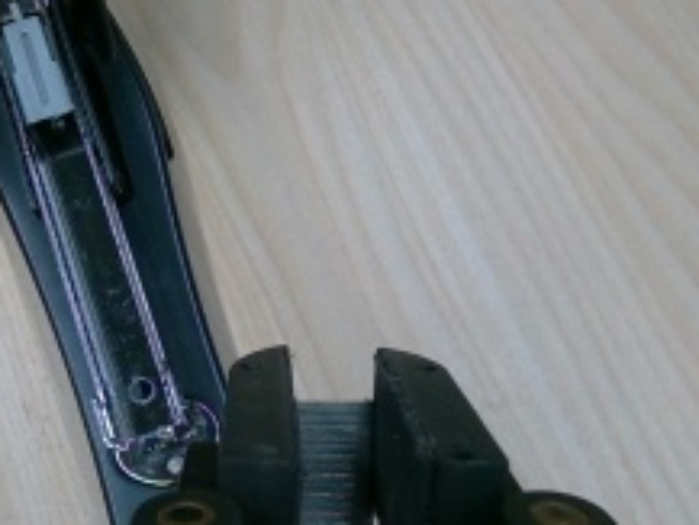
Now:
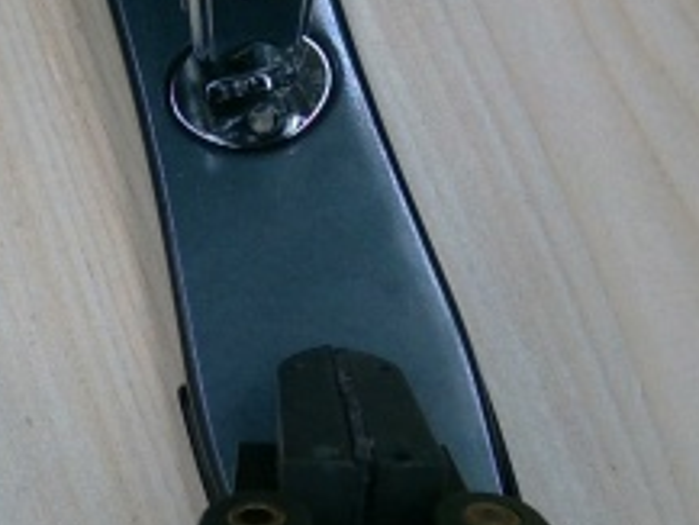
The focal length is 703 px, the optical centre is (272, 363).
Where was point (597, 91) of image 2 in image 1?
hidden
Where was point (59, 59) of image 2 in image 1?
[32, 399]
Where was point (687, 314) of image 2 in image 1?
out of view
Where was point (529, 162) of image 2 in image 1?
hidden
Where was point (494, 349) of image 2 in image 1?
out of view
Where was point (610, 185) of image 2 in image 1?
hidden
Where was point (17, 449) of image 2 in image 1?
out of view
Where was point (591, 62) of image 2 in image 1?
hidden
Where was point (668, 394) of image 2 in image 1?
out of view
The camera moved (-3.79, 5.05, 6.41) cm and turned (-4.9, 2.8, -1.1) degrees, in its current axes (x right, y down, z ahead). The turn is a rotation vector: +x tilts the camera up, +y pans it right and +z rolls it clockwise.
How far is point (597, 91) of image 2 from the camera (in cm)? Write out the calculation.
Same point in image 1: hidden, so can't triangulate
Depth ≈ 13.8 cm
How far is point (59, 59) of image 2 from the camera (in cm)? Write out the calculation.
Same point in image 1: (32, 399)
Lens distortion: small
Without the rotation = (32, 399) rotated by (4.9, -2.8, 1.1) degrees = (-7, 334)
Disparity in y = 334 − 59 = 275 px
Pixels from centre = 334 − 363 = -29 px
Depth = (focal length × move down − pixels from centre × move ahead) / disparity = (703 × 5.05 − (-29) × 6.41) / 275 = (3550.15 − (-185.89)) / 275 = 3736.04 / 275 = 13.6 cm
